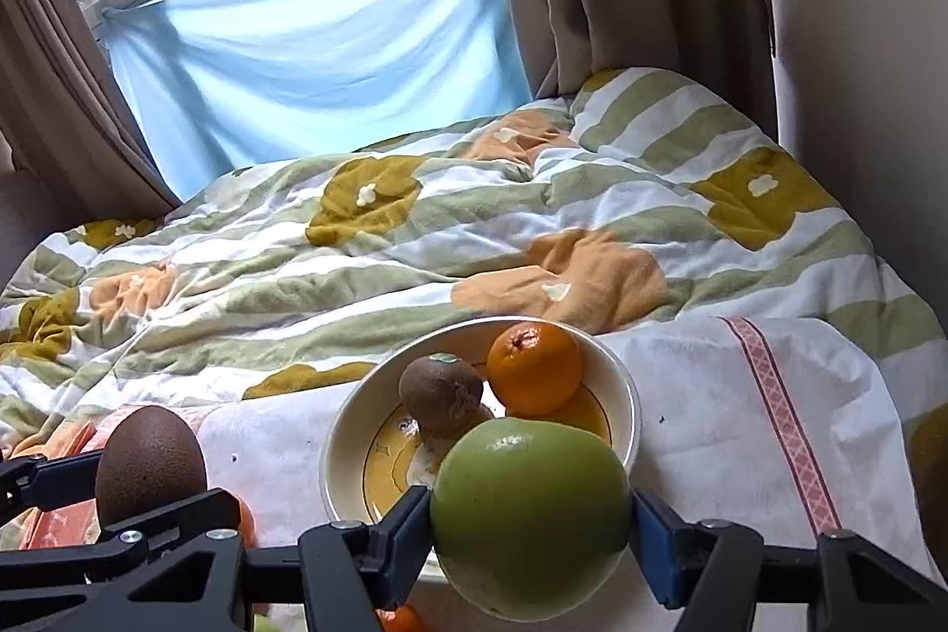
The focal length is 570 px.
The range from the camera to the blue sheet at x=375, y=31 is 126.5 cm.
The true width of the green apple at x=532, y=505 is 4.4 cm.
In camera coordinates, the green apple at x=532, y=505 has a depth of 11.6 cm.
